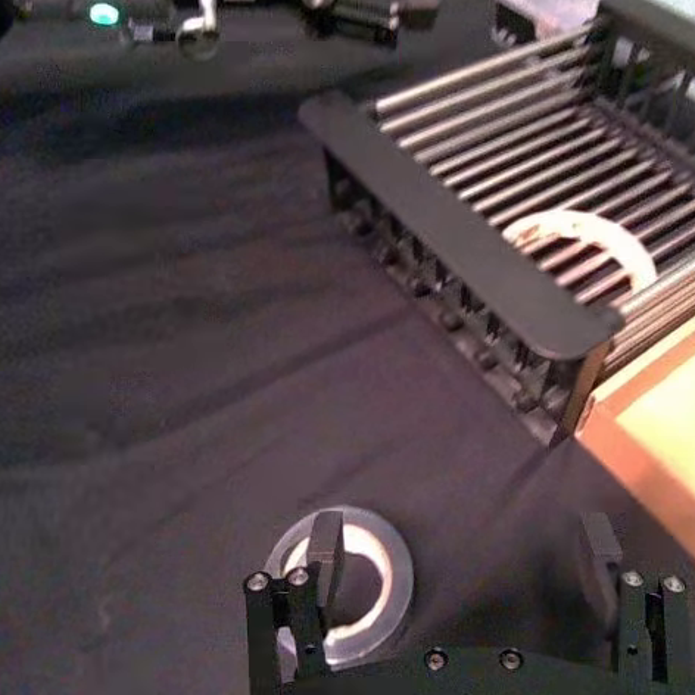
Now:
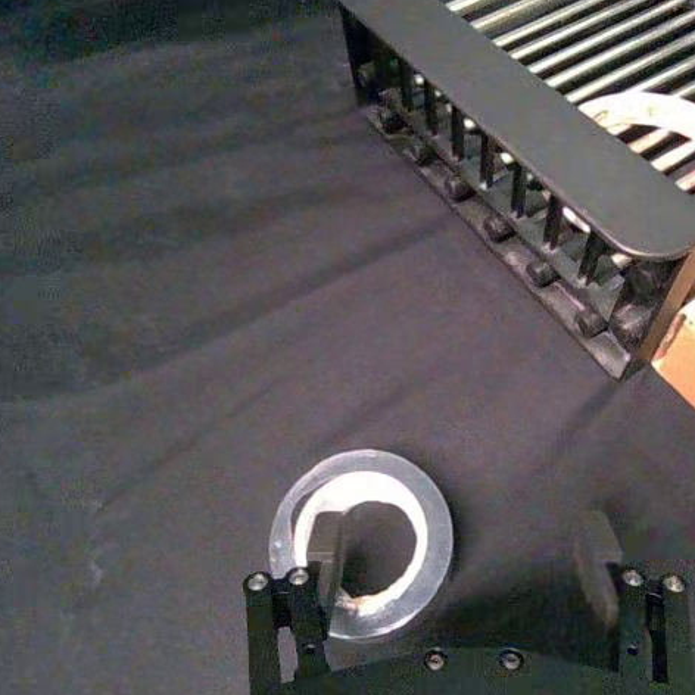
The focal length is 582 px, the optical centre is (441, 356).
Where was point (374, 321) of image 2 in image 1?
[347, 399]
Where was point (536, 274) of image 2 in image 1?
[481, 360]
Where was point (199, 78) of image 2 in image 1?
[194, 183]
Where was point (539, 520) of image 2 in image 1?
[484, 564]
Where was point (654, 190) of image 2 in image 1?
[560, 303]
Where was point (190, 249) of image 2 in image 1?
[187, 335]
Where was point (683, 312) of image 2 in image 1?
[593, 395]
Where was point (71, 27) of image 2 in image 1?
[78, 134]
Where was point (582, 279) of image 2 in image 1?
[518, 364]
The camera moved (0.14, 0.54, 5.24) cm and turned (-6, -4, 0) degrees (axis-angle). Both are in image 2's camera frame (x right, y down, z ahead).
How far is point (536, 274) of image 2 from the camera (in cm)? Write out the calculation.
Same point in image 1: (481, 360)
Lens distortion: small
Corrected for the turn = (481, 360) rotated by (6, 4, 0) degrees = (522, 299)
Parallax in y = 299 - 274 = 25 px
Pixels from centre = 299 - 356 = -57 px
Depth = (focal length · move down - pixels from centre · move ahead) / parallax = (582 · 0.54 - (-57) · 5.24) / 25 = (314.28 - (-298.68)) / 25 = 612.96 / 25 = 24.5 cm
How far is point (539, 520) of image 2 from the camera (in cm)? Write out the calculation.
Same point in image 1: (484, 564)
Lens distortion: small
Corrected for the turn = (484, 564) rotated by (6, 4, 0) degrees = (523, 499)
Parallax in y = 499 - 520 = -21 px
Pixels from centre = 499 - 356 = 143 px
Depth = (focal length · move down - pixels from centre · move ahead) / parallax = (582 · 0.54 - 143 · 5.24) / (-21) = (314.28 - 749.32) / (-21) = -435.04 / (-21) = 20.7 cm
